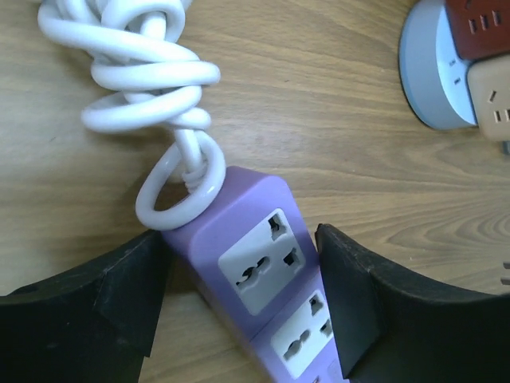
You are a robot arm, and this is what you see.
Input: Where is the plug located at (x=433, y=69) located with respect to the camera? Answer as x, y, z in inches, with axes x right, y down, z forward.
Output: (4.5, -3.2, 7.9)
Input: Give me the signed offset of the purple power strip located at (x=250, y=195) from the camera along each of the axes x right, y down, z forward, in inches.
Output: (-0.1, 0.0, 4.7)
